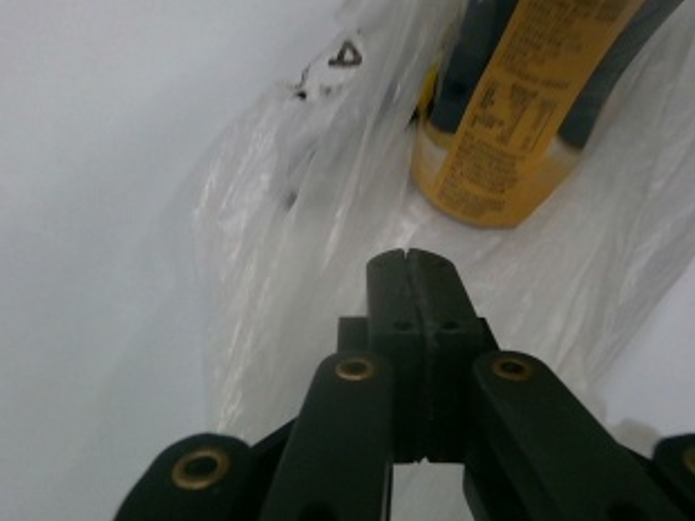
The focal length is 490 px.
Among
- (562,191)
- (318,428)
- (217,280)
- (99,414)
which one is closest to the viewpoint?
(318,428)

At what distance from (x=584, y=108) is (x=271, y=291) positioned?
11.2 cm

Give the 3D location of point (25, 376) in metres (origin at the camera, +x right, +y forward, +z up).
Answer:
(-0.098, 0.148, -0.035)

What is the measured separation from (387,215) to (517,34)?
76mm

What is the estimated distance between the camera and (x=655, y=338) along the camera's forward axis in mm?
170

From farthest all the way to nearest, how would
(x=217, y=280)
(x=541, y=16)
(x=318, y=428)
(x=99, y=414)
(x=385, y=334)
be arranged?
(x=217, y=280), (x=99, y=414), (x=541, y=16), (x=385, y=334), (x=318, y=428)

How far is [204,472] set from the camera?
5.8cm

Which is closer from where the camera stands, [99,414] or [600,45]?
[600,45]

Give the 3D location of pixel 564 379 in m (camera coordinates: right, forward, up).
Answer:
(0.073, 0.161, -0.040)

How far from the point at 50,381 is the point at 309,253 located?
89 millimetres

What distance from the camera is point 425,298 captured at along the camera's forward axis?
9.0 centimetres

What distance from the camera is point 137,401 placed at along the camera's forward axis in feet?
0.48

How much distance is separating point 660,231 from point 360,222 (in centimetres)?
12.0

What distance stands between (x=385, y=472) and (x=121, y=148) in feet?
0.59

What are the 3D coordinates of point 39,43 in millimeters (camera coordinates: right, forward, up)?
(-136, 213, 95)

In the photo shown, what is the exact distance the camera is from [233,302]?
163 mm

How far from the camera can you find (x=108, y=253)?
0.555 feet

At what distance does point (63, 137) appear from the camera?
19.0 centimetres

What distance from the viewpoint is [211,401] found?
0.474 ft

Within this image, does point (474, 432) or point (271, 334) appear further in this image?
point (271, 334)

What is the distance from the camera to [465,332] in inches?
3.13

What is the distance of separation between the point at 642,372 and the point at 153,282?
0.17 metres

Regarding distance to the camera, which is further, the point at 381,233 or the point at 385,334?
the point at 381,233
